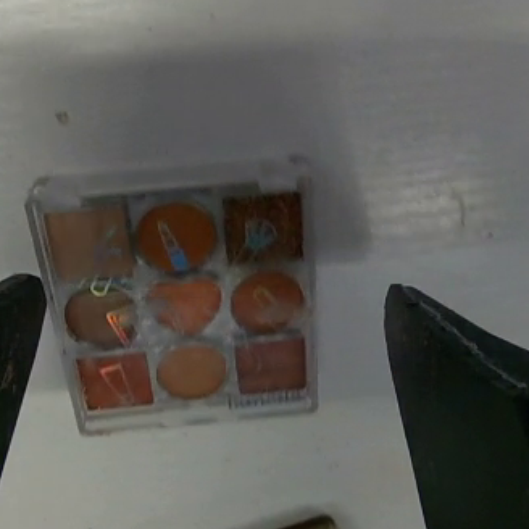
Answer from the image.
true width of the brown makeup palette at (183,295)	6.6 cm
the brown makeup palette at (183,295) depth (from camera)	15.9 cm
